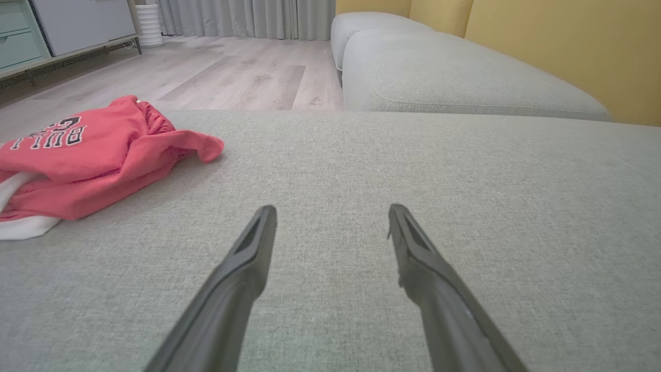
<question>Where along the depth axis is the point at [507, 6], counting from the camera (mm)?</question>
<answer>I'd say 1099 mm.</answer>
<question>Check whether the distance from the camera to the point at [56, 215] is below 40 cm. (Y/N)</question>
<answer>Y</answer>
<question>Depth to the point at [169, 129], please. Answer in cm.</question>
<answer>About 28.5 cm from the camera.</answer>
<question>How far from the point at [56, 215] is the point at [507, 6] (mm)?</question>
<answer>roughly 1466 mm</answer>
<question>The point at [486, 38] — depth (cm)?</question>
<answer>Depth: 124.8 cm.</answer>
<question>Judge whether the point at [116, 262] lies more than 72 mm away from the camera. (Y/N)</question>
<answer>Y</answer>
